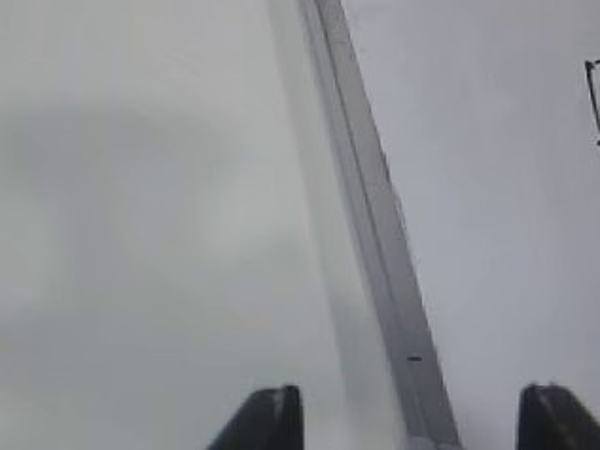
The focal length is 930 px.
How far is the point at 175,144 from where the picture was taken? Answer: About 41.9 centimeters.
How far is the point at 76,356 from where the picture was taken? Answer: About 37.2 centimeters.
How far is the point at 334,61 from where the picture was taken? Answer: About 43.2 centimeters.
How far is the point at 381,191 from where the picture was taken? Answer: About 39.2 centimeters.
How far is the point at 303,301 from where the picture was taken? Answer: About 37.1 centimeters.
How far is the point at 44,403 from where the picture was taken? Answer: About 36.3 centimeters.
